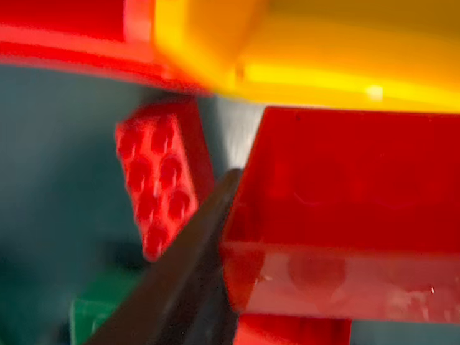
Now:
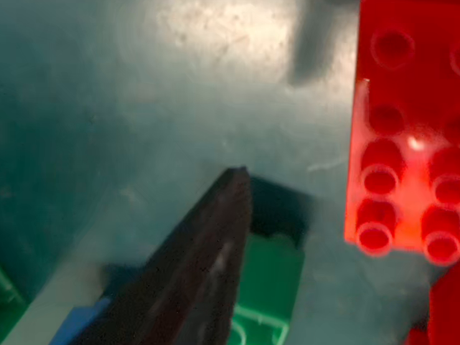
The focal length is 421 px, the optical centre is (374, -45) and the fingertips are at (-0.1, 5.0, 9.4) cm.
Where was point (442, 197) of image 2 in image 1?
[169, 215]
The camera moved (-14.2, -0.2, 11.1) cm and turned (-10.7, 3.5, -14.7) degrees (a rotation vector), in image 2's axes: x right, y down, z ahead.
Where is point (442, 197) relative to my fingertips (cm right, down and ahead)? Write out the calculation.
Same point in image 1: (169, 215)
Lens distortion: small
Without the rotation = (169, 215) rotated by (10.7, -3.5, 14.7) degrees = (107, 66)
Parallax in x = 107 - 442 = -335 px
Pixels from centre = 107 - 374 = -267 px
Depth = (focal length · move right - pixels from centre · move ahead) / parallax = (421 · (-14.2) - (-267) · 11.1) / (-335) = (-5978.2 - (-2963.7)) / (-335) = -3014.5 / (-335) = 9.0 cm
Right of the camera ≈ 1.5 cm
Down from the camera ≈ 4.9 cm
From the fingertips = (right, down, depth) - fingertips = (1.5, 4.9, 9.0) - (-0.1, 5.0, 9.4) = (1.6, -0.1, -0.4) cm
Would the fingertips close on that exact spot? yes
